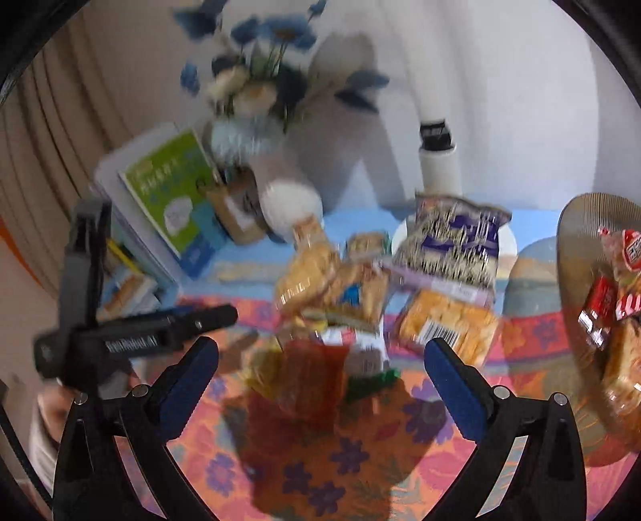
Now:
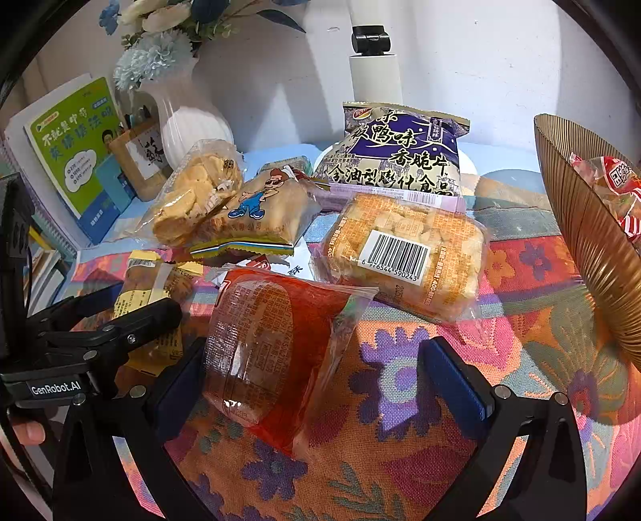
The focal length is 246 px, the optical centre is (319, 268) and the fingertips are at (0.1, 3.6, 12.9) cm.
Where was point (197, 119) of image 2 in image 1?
[291, 189]
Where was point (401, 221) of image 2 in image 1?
[446, 312]
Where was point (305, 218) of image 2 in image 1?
[386, 298]
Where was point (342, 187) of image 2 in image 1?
[412, 277]
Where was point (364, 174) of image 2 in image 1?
[428, 266]
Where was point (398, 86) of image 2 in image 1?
[457, 174]
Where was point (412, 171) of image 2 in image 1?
[461, 266]
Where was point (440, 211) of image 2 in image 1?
[473, 305]
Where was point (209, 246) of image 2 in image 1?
[319, 316]
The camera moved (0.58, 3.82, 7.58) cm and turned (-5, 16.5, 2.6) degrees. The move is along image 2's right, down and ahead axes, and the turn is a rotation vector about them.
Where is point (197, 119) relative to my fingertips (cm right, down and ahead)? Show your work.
In image 1: (291, 189)
Lens distortion: too large to triangulate
Depth ≈ 21.5 cm
Right of the camera ≈ -13.7 cm
Down from the camera ≈ -16.8 cm
From the fingertips = (right, down, depth) - fingertips = (-13.7, -16.8, 21.5) - (0.1, 3.6, 12.9) = (-13.8, -20.4, 8.6) cm
Between the fingers? no
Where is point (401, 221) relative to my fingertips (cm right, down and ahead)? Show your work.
In image 1: (446, 312)
Lens distortion: too large to triangulate
Depth ≈ 11.3 cm
Right of the camera = (x - centre x) * depth / focal length = (401 - 319) * 11.3 / 246 = 3.8 cm
Down from the camera = (y - centre y) * depth / focal length = (221 - 268) * 11.3 / 246 = -2.2 cm
From the fingertips = (right, down, depth) - fingertips = (3.8, -2.2, 11.3) - (0.1, 3.6, 12.9) = (3.7, -5.8, -1.6) cm
Between the fingers? no
